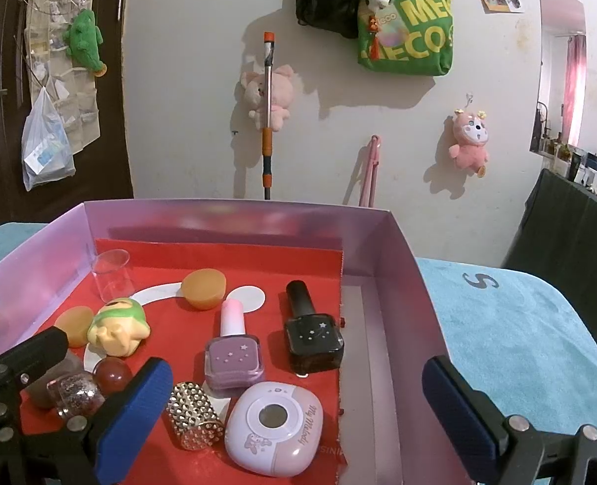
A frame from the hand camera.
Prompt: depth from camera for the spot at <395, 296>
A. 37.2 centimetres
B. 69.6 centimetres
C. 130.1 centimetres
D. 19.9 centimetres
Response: D

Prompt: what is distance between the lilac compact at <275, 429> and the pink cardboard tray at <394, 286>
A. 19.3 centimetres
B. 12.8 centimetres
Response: B

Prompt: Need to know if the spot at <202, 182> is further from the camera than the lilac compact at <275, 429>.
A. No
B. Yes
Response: B

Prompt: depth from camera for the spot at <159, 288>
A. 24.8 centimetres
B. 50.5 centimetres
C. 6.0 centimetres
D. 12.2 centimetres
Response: A

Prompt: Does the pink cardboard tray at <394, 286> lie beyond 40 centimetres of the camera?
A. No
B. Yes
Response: A

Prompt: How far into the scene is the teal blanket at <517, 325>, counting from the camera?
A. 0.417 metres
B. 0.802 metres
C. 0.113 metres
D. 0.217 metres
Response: D

